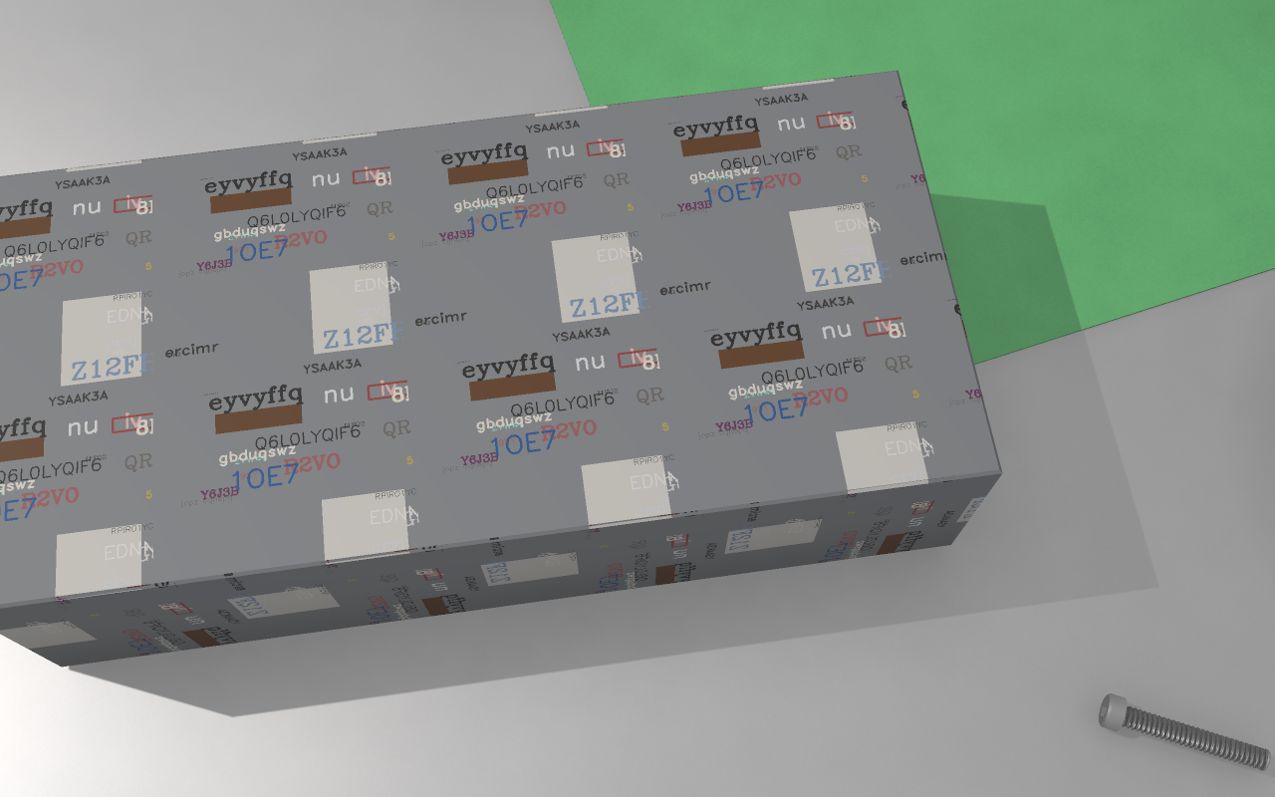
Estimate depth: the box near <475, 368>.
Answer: Looks like 34.3 centimetres.
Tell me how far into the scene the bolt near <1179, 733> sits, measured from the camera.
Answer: The bolt near <1179, 733> sits about 36.2 centimetres away.
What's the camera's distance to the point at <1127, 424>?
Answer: Roughly 40.4 centimetres from the viewpoint.
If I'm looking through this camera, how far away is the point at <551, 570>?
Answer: I'd estimate 35.5 centimetres.
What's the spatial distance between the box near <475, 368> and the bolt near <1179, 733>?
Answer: Around 20.8 centimetres, point to point.
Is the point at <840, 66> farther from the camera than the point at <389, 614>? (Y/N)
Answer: Y
